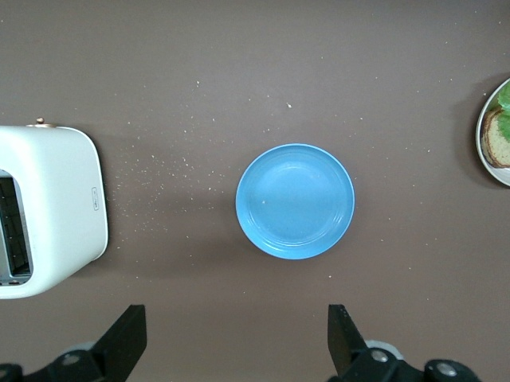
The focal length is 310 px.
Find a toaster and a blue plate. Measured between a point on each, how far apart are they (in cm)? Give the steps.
Toaster: pixel (56, 207), depth ≈ 39.8 cm
Blue plate: pixel (296, 200), depth ≈ 53.2 cm
Difference across the image ≈ 32.8 cm
Depth difference = 53.2 − 39.8 = 13.4 cm
Total distance = √(difference across the image² + depth difference²) = √(32.8² + 13.4²) = 35.4 cm
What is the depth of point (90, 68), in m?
0.500
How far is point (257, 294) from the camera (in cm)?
57.1
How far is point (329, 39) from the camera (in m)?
0.493
